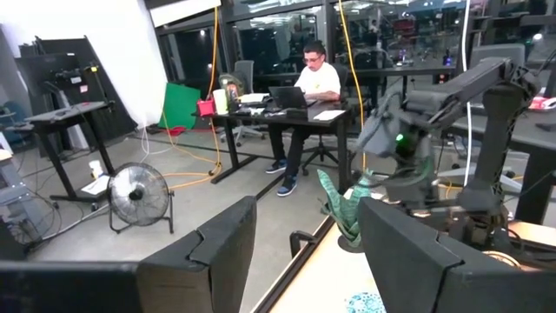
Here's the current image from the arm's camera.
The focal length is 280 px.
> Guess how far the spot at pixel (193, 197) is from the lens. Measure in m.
About 2.87 m.
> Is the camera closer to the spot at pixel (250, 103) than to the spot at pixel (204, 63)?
Yes
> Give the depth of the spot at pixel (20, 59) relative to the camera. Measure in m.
About 2.40 m.
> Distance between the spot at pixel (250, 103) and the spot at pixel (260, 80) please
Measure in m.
Estimated: 1.12 m.
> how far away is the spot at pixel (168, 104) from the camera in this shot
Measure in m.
Roughly 4.91 m.
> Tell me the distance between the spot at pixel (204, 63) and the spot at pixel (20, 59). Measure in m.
Around 2.41 m, point to point.
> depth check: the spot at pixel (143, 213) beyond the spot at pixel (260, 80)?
No
